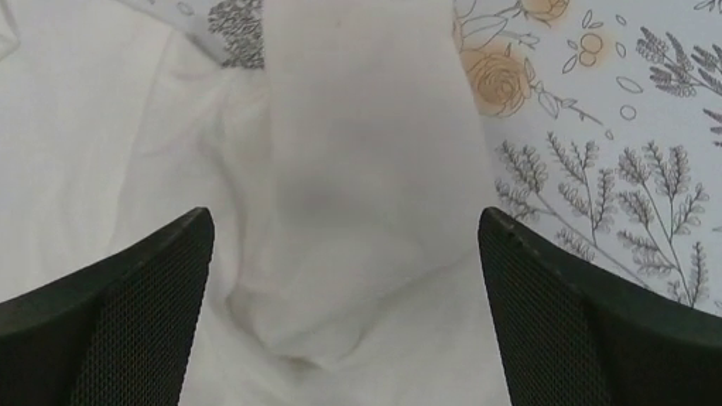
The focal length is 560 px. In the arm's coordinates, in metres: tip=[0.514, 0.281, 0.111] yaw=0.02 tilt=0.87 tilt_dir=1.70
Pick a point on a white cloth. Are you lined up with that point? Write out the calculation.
White cloth: pixel (344, 364)
Going straight down, the gripper lands at: (368, 195)
Error right in the picture ≈ -0.014 m
Error up in the picture ≈ -0.080 m
Picture right, in the arm's axes = (cos(yaw), sin(yaw)) = (cos(0.02), sin(0.02)) = (1.000, 0.020)
Picture up, in the arm's axes = (-sin(yaw), cos(yaw)) = (-0.020, 1.000)
Move = error right × picture right + error up × picture up = -0.014 × (1.000, 0.020) + (-0.080) × (-0.020, 1.000) = (-0.012, -0.080) m
Goal = tip + move = (0.514, 0.281) + (-0.012, -0.080) = (0.502, 0.201) m
Length of the move = √((-0.012)² + (-0.080)²) = 0.081 m
Lined up (within 0.02 m)? 0.081 ≥ 0.02, so no
